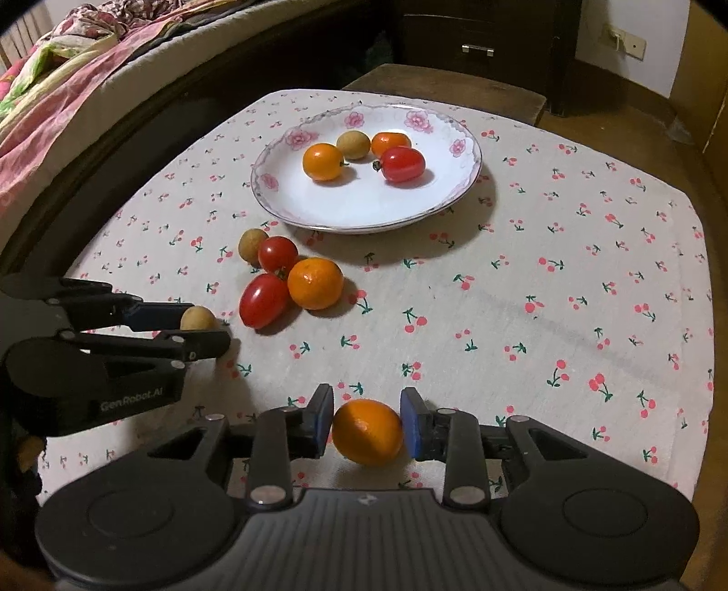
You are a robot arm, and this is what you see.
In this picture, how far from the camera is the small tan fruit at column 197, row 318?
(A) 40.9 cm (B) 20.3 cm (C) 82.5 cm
B
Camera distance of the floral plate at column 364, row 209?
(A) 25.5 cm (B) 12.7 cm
A
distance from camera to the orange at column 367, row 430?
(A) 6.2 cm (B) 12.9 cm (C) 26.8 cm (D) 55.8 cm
B
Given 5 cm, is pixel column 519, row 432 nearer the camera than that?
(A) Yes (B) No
B
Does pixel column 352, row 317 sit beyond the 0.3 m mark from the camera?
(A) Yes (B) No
B
